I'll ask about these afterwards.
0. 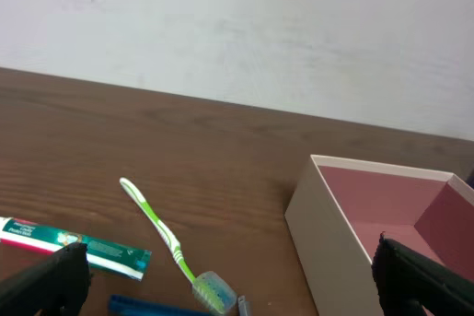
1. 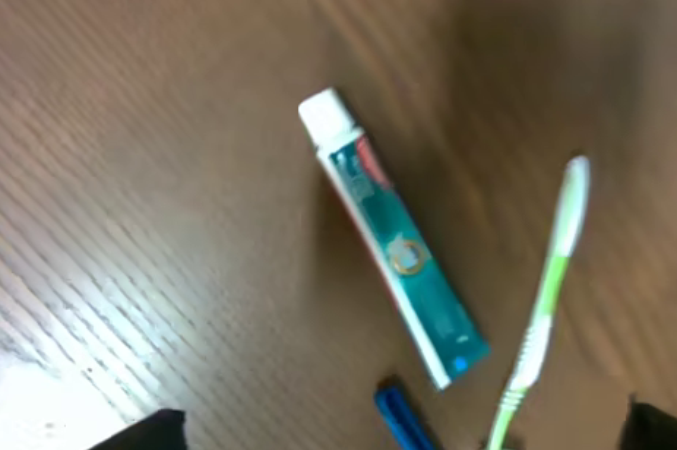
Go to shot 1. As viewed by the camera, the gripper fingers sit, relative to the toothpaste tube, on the left.
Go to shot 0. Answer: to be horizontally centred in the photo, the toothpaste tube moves right.
